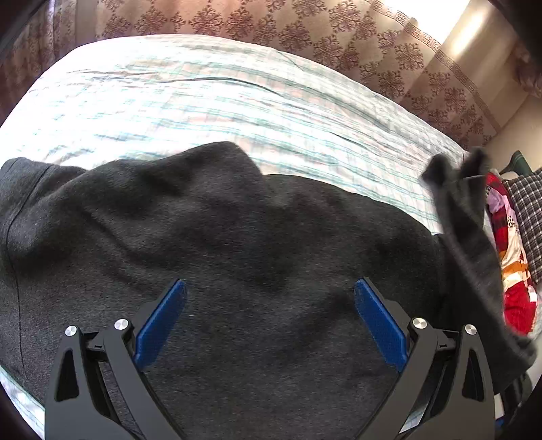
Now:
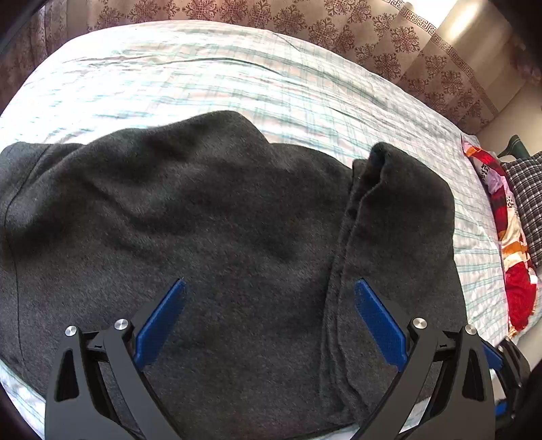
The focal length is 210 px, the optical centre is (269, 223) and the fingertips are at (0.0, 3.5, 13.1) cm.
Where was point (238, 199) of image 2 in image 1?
[232, 237]
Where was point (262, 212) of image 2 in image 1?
[255, 250]
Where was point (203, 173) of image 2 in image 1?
[197, 210]
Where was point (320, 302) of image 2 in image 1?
[310, 335]
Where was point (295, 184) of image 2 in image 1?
[290, 220]
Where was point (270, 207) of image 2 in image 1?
[263, 245]
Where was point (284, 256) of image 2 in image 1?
[276, 292]
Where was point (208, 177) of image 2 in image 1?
[202, 214]
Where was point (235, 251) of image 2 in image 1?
[228, 287]
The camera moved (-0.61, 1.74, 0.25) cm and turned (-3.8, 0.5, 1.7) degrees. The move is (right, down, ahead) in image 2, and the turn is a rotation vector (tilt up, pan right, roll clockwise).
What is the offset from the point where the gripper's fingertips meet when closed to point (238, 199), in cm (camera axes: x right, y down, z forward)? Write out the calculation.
Match in image 1: (232, 237)
Lens distortion: small
With the camera's turn undone = (232, 237) rotated by (3.8, -0.5, -1.7) degrees = (230, 224)
Parallax in y = 224 - 199 = 25 px
Pixels from centre = 224 - 223 = 1 px
Depth = (focal length × move down - pixels from centre × move ahead) / parallax = (210 × 1.74 - 1 × 0.25) / 25 = (365.4 - 0.25) / 25 = 365.15 / 25 = 14.6 cm
Right of the camera = (x - centre x) × depth / focal length = (238 - 269) × 14.6 / 210 = -2.2 cm
Down from the camera = (y - centre y) × depth / focal length = (199 - 223) × 14.6 / 210 = -1.7 cm
Offset = (right, down, depth) - fingertips = (-2.2, -1.7, 14.6) - (0.0, 3.5, 13.1) = (-2.2, -5.2, 1.5) cm
Between the fingers? no
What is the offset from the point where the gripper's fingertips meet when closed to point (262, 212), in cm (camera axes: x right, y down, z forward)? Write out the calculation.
Match in image 1: (255, 250)
Lens distortion: small
With the camera's turn undone = (255, 250) rotated by (3.8, -0.5, -1.7) degrees = (254, 236)
Parallax in y = 236 - 212 = 24 px
Pixels from centre = 236 - 223 = 13 px
Depth = (focal length × move down - pixels from centre × move ahead) / parallax = (210 × 1.74 - 13 × 0.25) / 24 = (365.4 - 3.25) / 24 = 362.15 / 24 = 15.1 cm
Right of the camera = (x - centre x) × depth / focal length = (262 - 269) × 15.1 / 210 = -0.5 cm
Down from the camera = (y - centre y) × depth / focal length = (212 - 223) × 15.1 / 210 = -0.8 cm
Offset = (right, down, depth) - fingertips = (-0.5, -0.8, 15.1) - (0.0, 3.5, 13.1) = (-0.5, -4.3, 2.0) cm
Between the fingers? no
